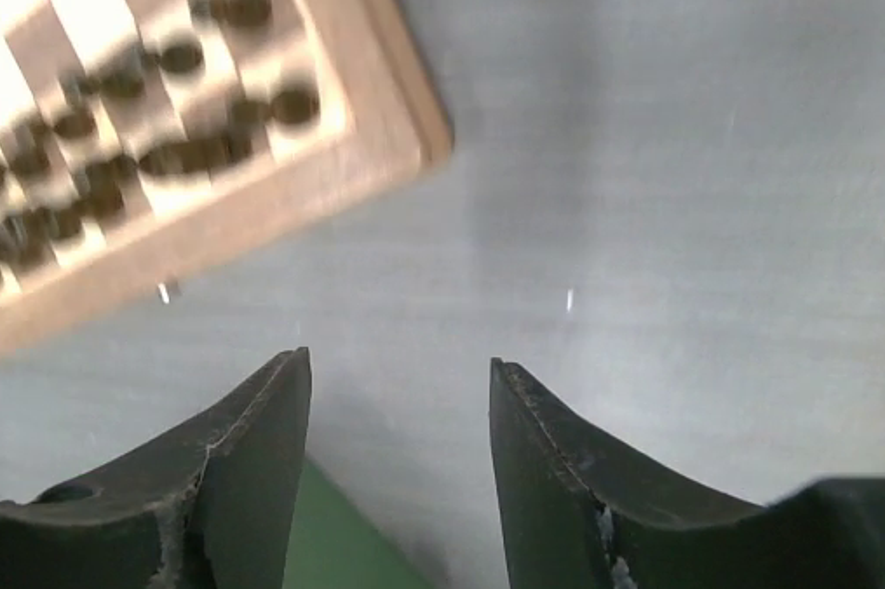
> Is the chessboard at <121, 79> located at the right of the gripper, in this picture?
No.
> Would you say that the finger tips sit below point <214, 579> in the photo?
No.
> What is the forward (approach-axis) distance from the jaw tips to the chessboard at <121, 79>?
0.127 m.
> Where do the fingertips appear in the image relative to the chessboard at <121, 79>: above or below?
Below.
